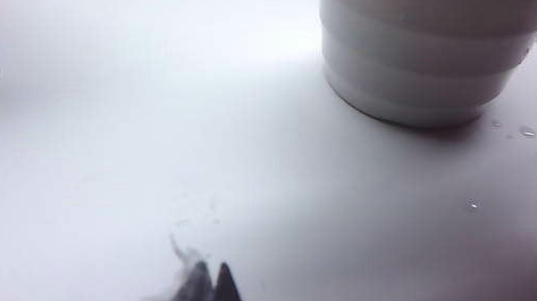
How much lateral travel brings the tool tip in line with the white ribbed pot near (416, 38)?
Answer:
9 cm to the right
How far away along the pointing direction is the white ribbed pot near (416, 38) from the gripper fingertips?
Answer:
17 cm
